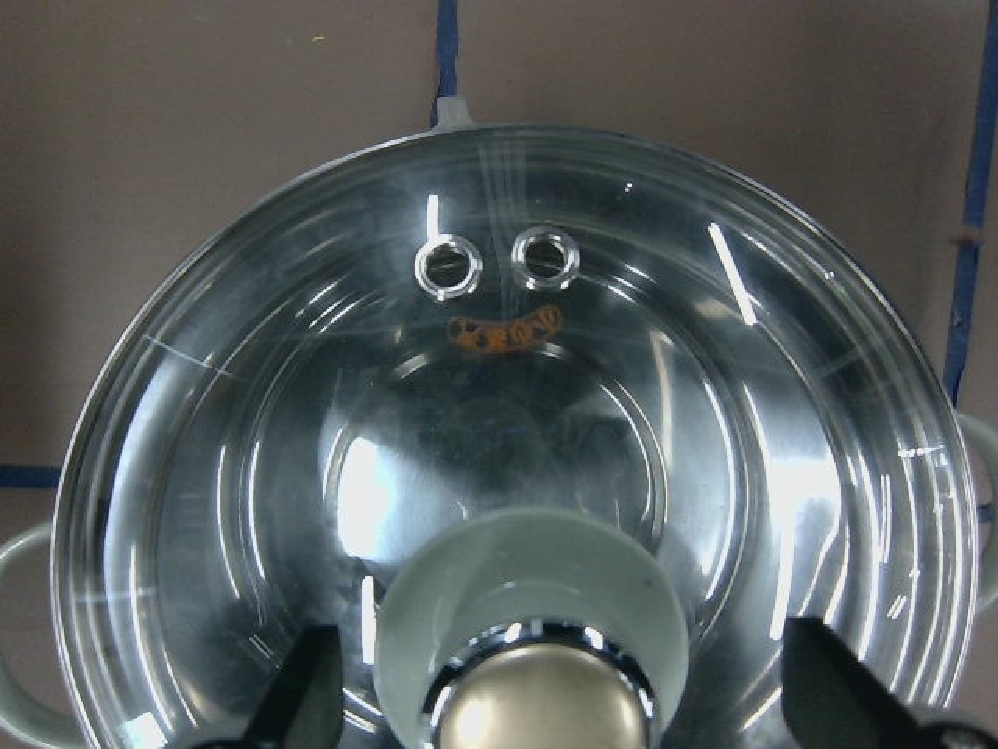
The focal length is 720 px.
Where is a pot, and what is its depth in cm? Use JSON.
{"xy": [608, 390], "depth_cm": 27.7}
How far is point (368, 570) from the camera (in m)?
0.279
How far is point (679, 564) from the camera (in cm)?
27.7
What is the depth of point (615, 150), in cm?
19.2
